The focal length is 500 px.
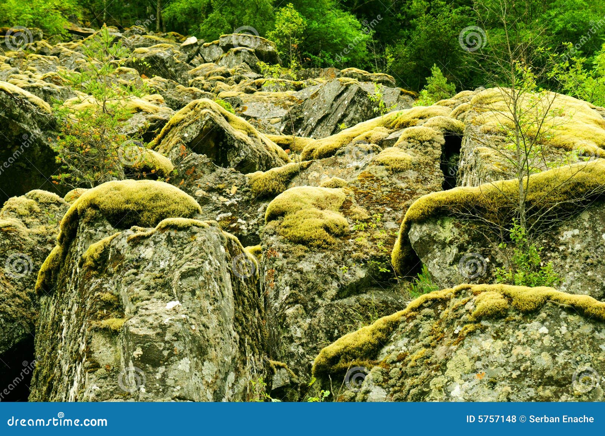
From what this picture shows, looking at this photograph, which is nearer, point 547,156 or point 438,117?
point 547,156

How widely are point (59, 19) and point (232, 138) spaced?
4014 cm

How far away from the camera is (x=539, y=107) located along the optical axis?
48.9ft

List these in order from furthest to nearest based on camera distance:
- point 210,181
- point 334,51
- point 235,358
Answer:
1. point 334,51
2. point 210,181
3. point 235,358

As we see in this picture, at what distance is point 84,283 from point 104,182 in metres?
6.40

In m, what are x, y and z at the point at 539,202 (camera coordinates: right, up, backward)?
(4.41, 0.28, -9.29)

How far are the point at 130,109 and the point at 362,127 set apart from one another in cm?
865

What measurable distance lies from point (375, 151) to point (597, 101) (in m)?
11.8

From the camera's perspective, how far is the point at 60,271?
1005 centimetres

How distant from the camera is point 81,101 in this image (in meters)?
16.5

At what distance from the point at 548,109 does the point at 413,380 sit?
19.9 feet

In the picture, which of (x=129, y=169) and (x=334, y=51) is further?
(x=334, y=51)

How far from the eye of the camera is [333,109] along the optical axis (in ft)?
76.4

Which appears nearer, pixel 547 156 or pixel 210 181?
pixel 547 156

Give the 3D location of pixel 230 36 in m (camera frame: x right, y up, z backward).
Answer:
(-6.49, 16.23, -44.59)

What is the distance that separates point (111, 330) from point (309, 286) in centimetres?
405

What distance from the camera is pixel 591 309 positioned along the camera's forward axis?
614 centimetres

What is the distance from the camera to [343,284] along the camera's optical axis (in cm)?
1045

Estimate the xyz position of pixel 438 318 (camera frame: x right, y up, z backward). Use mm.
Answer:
(1970, -1458, -7215)

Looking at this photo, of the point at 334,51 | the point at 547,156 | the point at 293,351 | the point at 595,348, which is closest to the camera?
the point at 595,348

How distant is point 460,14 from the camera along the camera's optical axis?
39.4m

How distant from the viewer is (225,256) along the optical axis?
878cm

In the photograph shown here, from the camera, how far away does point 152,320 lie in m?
6.96
